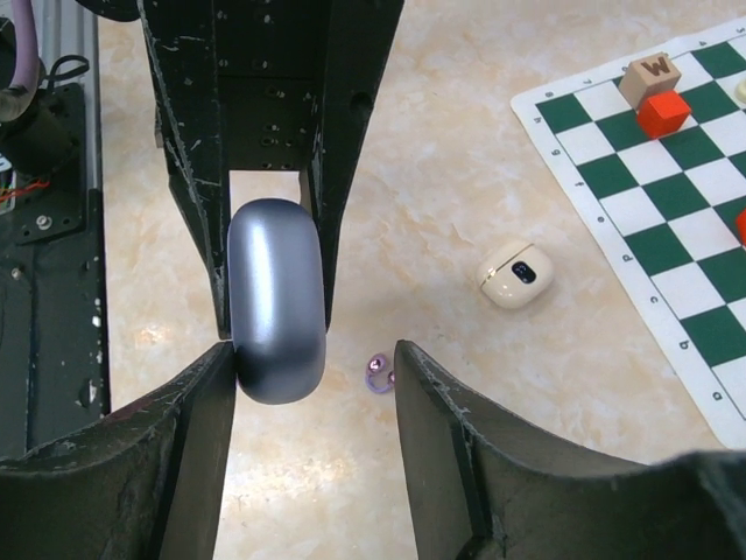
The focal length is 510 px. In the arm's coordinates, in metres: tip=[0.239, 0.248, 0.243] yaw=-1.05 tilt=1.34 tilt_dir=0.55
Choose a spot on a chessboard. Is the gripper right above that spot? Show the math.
Chessboard: pixel (699, 268)
Spot straight below the gripper: (318, 358)
Offset right in the picture ≈ 0.257 m
Offset up in the picture ≈ 0.129 m
Picture right, in the arm's axes = (cos(yaw), sin(yaw)) = (cos(-1.05), sin(-1.05)) = (0.498, -0.867)
Picture up, in the arm's axes = (-sin(yaw), cos(yaw)) = (0.867, 0.498)
Move = offset right × picture right + offset up × picture up = 0.257 × (0.498, -0.867) + 0.129 × (0.867, 0.498) = (0.240, -0.159) m
New position = tip + move = (0.239, 0.248) + (0.240, -0.159) = (0.479, 0.089) m
Length of the move = √(0.240² + (-0.159)²) = 0.288 m
Lined up (within 0.02 m)? 0.288 ≥ 0.02, so no
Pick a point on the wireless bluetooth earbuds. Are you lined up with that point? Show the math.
Wireless bluetooth earbuds: pixel (514, 277)
Spot straight below the gripper: (318, 358)
Offset right in the picture ≈ 0.117 m
Offset up in the picture ≈ 0.121 m
Picture right, in the arm's axes = (cos(yaw), sin(yaw)) = (cos(-1.05), sin(-1.05)) = (0.498, -0.867)
Picture up, in the arm's axes = (-sin(yaw), cos(yaw)) = (0.867, 0.498)
Move = offset right × picture right + offset up × picture up = 0.117 × (0.498, -0.867) + 0.121 × (0.867, 0.498) = (0.163, -0.041) m
New position = tip + move = (0.239, 0.248) + (0.163, -0.041) = (0.402, 0.207) m
Length of the move = √(0.163² + (-0.041)²) = 0.168 m
Lined up (within 0.02 m)? 0.168 ≥ 0.02, so no
